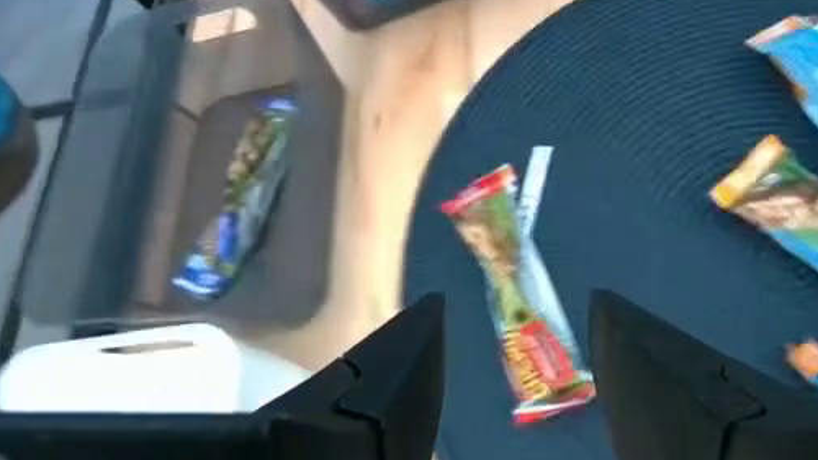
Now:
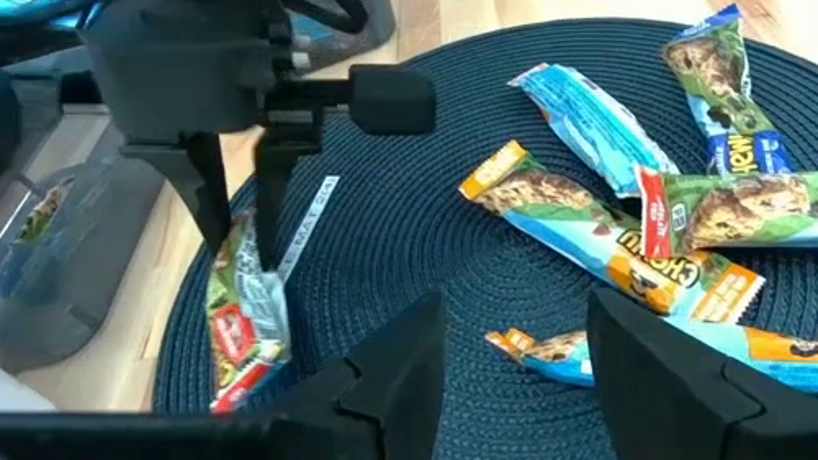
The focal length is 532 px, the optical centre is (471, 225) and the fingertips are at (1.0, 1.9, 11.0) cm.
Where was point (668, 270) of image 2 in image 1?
out of view
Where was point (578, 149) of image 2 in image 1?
out of view
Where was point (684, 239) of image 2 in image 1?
out of view
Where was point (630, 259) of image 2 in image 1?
out of view
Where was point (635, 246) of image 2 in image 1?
out of view
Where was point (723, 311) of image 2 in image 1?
out of view
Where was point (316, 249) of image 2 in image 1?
[545, 238]
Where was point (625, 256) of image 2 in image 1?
out of view
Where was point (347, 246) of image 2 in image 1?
[581, 239]
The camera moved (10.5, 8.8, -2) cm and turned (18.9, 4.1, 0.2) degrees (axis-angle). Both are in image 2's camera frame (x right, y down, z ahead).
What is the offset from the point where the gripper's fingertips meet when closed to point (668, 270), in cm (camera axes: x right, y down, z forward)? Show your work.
Same point in image 1: out of view, so can't triangulate
Estimated depth ≈ 21.3 cm
Right of the camera = (x - centre x) * depth / focal length = (668 - 471) * 21.3 / 532 = 7.9 cm
Down from the camera = (y - centre y) * depth / focal length = (270 - 225) * 21.3 / 532 = 1.8 cm
From the fingertips = (right, down, depth) - fingertips = (7.9, 1.8, 21.3) - (1.0, 1.9, 11.0) = (6.9, -0.1, 10.3) cm
Between the fingers? no
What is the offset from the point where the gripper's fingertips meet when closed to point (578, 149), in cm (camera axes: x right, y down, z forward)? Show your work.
Same point in image 1: out of view, so can't triangulate
Estimated depth ≈ 28.2 cm
Right of the camera = (x - centre x) * depth / focal length = (578 - 471) * 28.2 / 532 = 5.7 cm
Down from the camera = (y - centre y) * depth / focal length = (149 - 225) * 28.2 / 532 = -4.0 cm
From the fingertips = (right, down, depth) - fingertips = (5.7, -4.0, 28.2) - (1.0, 1.9, 11.0) = (4.7, -5.9, 17.2) cm
Between the fingers? no
